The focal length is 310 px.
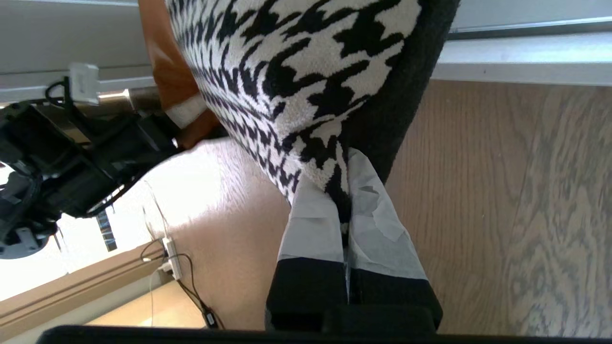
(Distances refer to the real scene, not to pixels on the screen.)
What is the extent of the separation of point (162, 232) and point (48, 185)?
4.426ft

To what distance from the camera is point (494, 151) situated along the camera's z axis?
0.303 m

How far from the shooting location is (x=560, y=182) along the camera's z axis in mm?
270

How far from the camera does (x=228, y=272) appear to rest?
98.7 centimetres

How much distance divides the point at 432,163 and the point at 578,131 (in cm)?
13.2

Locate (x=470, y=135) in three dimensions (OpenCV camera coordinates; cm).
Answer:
(16.6, -3.9, 31.5)

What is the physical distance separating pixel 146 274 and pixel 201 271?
1.594ft

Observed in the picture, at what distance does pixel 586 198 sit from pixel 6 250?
0.570 meters

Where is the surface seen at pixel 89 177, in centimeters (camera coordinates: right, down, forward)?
(-24.9, 0.5, 34.6)

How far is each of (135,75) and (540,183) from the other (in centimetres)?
55.6

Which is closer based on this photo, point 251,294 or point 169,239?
point 251,294

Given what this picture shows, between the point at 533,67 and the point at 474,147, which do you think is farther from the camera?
the point at 474,147

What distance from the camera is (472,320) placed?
37.8 cm

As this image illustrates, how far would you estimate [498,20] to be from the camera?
0.691 ft

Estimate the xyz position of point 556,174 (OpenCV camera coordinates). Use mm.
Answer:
(220, 1, 270)

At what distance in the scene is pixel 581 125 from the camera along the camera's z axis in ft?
0.816

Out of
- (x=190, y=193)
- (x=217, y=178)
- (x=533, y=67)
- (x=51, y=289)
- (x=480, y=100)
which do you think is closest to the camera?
(x=533, y=67)

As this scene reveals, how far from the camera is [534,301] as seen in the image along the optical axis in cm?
31.7

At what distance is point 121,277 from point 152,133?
1409 mm

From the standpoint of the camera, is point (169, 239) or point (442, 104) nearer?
point (442, 104)

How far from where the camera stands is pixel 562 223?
0.913 feet

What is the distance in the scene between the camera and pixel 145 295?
1528 mm

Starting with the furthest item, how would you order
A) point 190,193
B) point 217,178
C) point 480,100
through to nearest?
point 190,193 > point 217,178 > point 480,100
